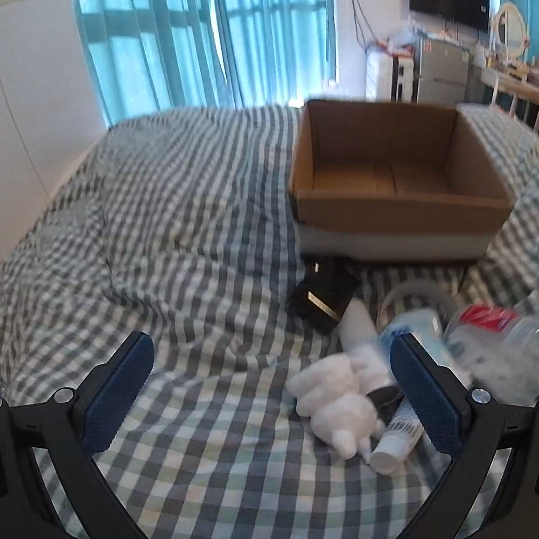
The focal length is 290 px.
<question>The black pouch doesn't move. Which way, right or left, does the blue tissue pack need to travel in the image to reach it?</question>
<answer>left</answer>
<question>Toward the blue tissue pack in the image: is the empty cardboard box near [399, 209] moved up or down?</question>
<answer>down</answer>
<question>Across the image, toward the blue tissue pack, which way does the white plush toy need to go? Left or right?</question>
<answer>right</answer>
<question>Is the black pouch wider than what fits between fingers that open to 3 cm? Answer yes or no.</question>
<answer>yes</answer>
<question>Without touching the camera, which way should the white tube be moved sideways so that it's centred horizontally in the frame?</question>
<answer>left</answer>
<question>Which side of the image should the empty cardboard box near [399, 209] move toward to become horizontally centred?</question>
<answer>left</answer>
<question>Suppose the white plush toy doesn't move. Would the blue tissue pack have to travel farther from the camera or closer to the camera to reach it?</question>
<answer>closer</answer>
